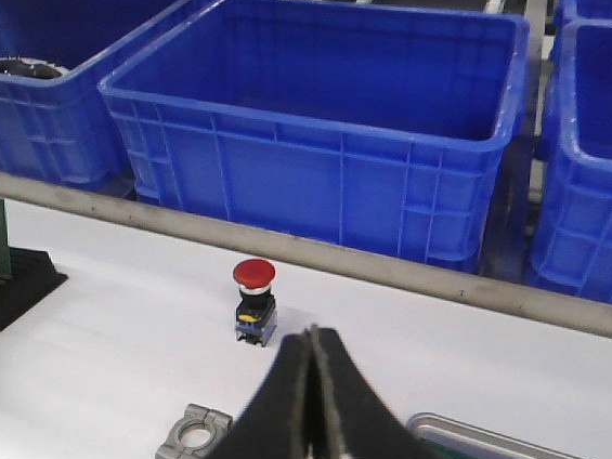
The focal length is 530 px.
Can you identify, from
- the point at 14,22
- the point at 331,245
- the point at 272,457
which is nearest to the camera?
the point at 272,457

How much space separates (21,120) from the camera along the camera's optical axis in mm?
642

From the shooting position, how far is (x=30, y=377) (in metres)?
0.471

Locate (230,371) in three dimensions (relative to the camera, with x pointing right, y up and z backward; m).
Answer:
(-0.068, -0.127, -0.479)

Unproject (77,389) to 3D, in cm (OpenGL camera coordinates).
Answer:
(-19.6, -13.7, -46.1)

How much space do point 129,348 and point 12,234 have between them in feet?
0.904

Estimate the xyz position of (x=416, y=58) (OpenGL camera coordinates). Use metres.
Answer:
(0.152, 0.235, -0.737)

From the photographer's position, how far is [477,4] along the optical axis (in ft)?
4.125

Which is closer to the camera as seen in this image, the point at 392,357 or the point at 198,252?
the point at 392,357

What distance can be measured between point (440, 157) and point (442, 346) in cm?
17.8

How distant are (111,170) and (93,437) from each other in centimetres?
38.3

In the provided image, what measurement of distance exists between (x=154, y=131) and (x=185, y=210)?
11.0 centimetres

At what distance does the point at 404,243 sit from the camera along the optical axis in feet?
1.834

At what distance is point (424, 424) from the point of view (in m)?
0.428

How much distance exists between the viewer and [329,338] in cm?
10.8

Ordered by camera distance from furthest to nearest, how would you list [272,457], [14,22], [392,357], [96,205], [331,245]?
[14,22]
[96,205]
[331,245]
[392,357]
[272,457]

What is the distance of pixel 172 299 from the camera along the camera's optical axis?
0.561m

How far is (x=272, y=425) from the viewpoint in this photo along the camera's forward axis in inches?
3.07

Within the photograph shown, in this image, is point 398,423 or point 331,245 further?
point 331,245

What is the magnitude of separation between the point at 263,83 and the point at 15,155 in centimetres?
37.0

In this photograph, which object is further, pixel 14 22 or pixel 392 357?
pixel 14 22

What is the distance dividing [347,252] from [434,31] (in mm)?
337

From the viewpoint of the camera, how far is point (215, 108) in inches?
20.94
